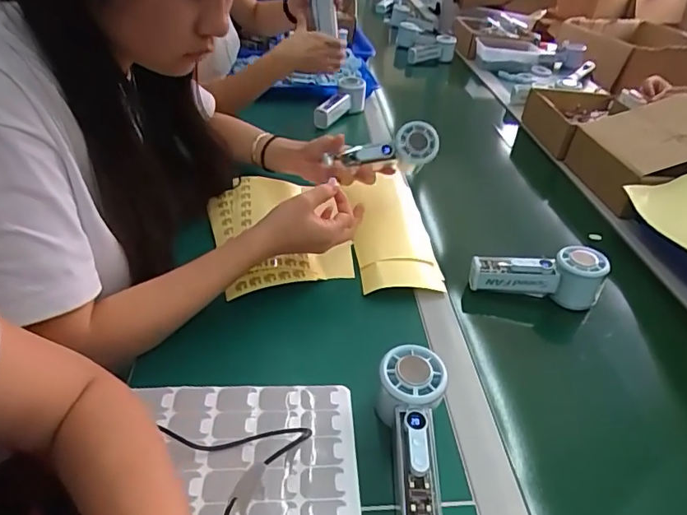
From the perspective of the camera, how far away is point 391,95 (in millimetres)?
1880

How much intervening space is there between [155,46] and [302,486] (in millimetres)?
393

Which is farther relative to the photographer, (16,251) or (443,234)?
(443,234)

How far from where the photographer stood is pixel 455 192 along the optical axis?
1763mm

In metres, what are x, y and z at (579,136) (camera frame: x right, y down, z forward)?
(0.418, -0.215, 0.866)

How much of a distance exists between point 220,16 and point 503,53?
1.089 metres

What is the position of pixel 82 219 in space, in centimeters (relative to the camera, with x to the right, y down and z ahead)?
(-23.6, -3.5, 45.0)

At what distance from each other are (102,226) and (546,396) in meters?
0.581

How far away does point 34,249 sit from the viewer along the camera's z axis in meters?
0.402

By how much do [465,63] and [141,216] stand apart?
3.544ft

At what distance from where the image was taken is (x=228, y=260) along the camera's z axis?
1.691ft

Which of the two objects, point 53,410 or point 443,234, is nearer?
point 53,410

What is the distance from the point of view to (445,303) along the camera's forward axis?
568mm

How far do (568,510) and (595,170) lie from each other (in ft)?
1.730

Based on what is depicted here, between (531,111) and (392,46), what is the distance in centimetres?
83.6

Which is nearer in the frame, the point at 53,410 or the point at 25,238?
the point at 53,410

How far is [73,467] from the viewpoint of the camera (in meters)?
0.312

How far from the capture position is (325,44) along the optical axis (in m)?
0.863

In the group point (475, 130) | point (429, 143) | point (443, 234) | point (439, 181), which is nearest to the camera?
point (429, 143)

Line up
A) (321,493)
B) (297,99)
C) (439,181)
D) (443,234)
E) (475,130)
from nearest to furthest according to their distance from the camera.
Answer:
(321,493), (297,99), (475,130), (439,181), (443,234)

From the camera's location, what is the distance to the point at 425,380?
41.3 cm

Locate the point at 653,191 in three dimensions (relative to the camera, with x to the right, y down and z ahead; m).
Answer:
(0.444, -0.095, 0.699)

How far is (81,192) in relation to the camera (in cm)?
44.6
